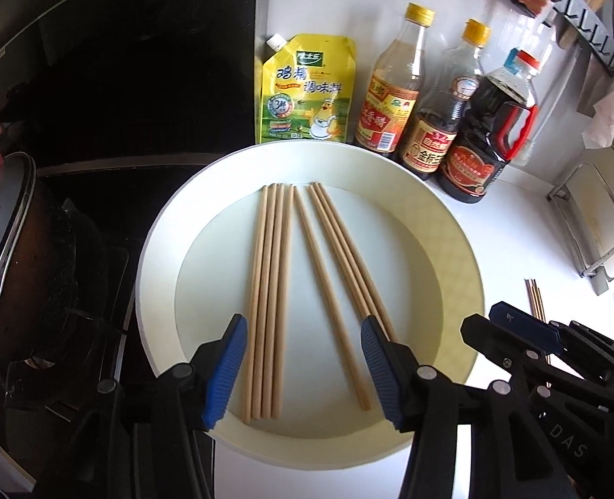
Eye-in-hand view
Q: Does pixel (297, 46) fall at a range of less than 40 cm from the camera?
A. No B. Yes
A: B
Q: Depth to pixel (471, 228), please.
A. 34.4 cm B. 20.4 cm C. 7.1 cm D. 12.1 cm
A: A
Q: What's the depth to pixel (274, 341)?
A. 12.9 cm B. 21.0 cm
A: B
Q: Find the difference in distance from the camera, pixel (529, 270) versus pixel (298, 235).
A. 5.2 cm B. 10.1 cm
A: A
